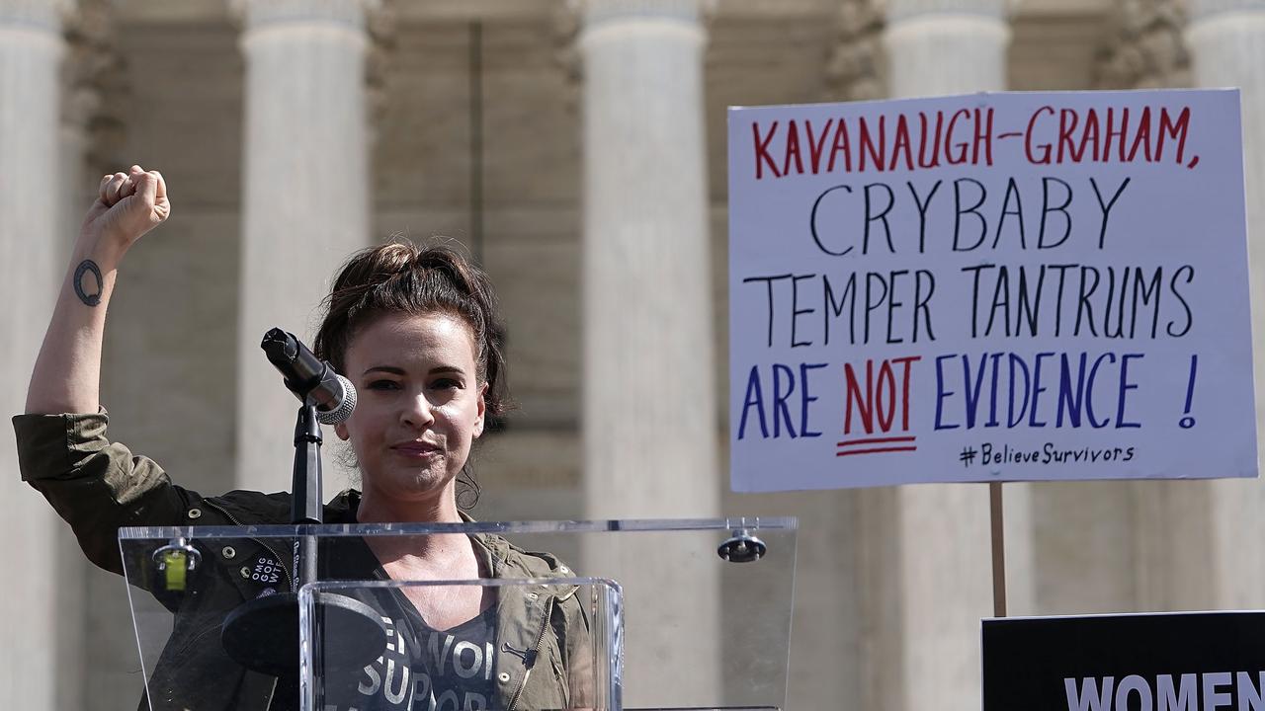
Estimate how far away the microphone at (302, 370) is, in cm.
561.7
